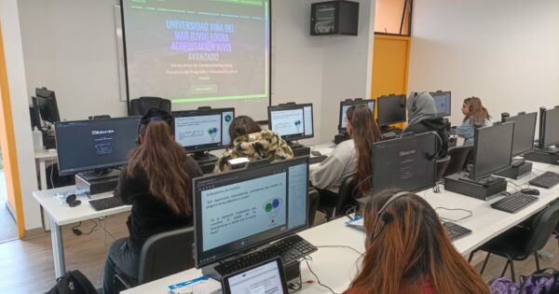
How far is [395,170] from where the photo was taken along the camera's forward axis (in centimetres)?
217

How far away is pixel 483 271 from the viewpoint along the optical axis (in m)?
3.03

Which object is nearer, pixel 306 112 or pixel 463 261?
pixel 463 261

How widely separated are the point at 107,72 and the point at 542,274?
447cm

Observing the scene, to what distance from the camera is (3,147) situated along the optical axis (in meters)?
3.79

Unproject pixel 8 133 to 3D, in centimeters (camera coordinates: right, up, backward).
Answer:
(-232, 12, -355)

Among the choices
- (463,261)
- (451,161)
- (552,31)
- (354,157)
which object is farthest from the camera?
(552,31)

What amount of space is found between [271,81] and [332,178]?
3.30 m

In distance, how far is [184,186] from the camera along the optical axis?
6.72 ft

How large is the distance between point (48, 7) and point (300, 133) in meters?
2.86

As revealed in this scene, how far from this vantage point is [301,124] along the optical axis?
14.6 feet

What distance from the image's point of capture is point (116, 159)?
9.46ft

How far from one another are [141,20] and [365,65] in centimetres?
326

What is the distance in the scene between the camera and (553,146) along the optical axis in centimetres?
382

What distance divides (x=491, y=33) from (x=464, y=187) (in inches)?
165

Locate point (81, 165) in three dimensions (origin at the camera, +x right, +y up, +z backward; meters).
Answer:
(-1.31, -0.12, -2.75)

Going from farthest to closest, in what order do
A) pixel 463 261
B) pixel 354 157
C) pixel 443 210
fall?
pixel 354 157
pixel 443 210
pixel 463 261

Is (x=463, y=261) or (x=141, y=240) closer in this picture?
(x=463, y=261)

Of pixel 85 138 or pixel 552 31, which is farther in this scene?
pixel 552 31

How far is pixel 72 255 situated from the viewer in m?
3.37

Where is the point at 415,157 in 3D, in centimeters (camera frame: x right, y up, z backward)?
(75, -6, -227)

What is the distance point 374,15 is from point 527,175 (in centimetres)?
379

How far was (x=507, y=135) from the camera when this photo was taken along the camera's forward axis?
111 inches
